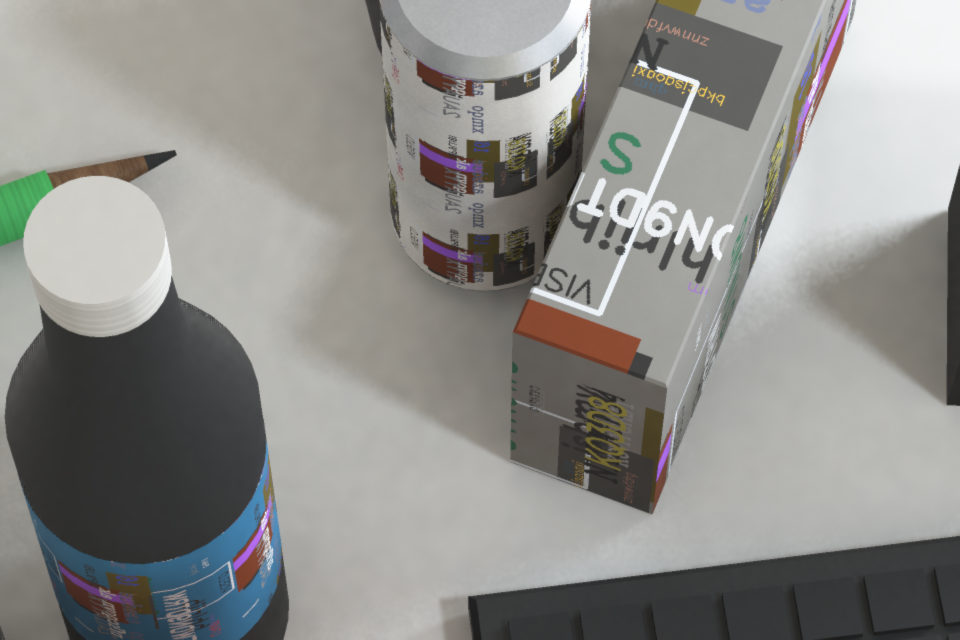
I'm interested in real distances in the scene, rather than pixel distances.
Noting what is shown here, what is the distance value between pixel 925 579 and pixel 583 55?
0.17 m

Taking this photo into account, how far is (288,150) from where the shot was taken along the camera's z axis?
104.2 centimetres

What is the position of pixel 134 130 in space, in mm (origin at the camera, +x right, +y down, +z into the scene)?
(-98, -54, 1044)

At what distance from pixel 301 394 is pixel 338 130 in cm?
8.2

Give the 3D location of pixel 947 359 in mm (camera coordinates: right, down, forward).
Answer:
(129, 11, 1012)

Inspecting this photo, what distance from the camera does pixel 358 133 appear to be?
104.4 cm

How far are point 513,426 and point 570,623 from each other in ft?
0.18

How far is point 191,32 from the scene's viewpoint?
1.06 metres

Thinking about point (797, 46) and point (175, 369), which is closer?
point (175, 369)

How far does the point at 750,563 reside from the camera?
977mm

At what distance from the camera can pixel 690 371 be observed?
0.96m

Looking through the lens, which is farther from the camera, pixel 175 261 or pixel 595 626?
pixel 175 261

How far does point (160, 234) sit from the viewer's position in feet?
2.54

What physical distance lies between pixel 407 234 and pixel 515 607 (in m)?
0.11

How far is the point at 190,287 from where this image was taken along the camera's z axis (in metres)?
1.02

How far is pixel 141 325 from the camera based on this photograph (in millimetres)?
787

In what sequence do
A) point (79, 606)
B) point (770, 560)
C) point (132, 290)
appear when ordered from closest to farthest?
1. point (132, 290)
2. point (79, 606)
3. point (770, 560)
